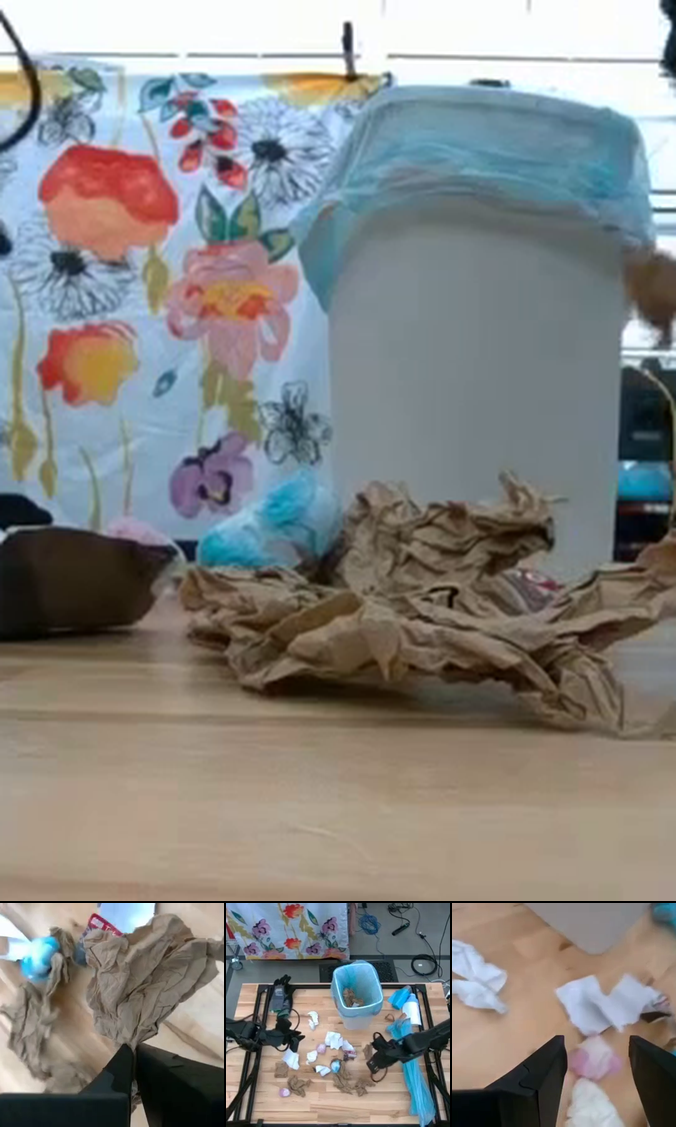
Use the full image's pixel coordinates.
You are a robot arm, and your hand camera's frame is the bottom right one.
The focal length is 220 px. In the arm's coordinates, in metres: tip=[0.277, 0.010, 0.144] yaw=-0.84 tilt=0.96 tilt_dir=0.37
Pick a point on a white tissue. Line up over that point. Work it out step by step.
White tissue: pixel (590, 1106)
Going straight down, the gripper lands at: (524, 1091)
Gap right in the image ≈ 0.067 m
Gap up in the image ≈ -0.013 m
Image right, in the arm's axes = (cos(yaw), sin(yaw)) = (cos(-0.84), sin(-0.84)) = (0.667, -0.745)
Image up, in the arm's axes = (-sin(yaw), cos(yaw)) = (0.745, 0.667)
Move = gap right × image right + gap up × image up = 0.067 × (0.667, -0.745) + (-0.013) × (0.745, 0.667) = (0.035, -0.059) m
Target = tip + move = (0.277, 0.010) + (0.035, -0.059) = (0.312, -0.049) m
Length of the move = √(0.035² + (-0.059)²) = 0.069 m
Lined up before the move (within 0.02 m)? 0.069 ≥ 0.02, so no
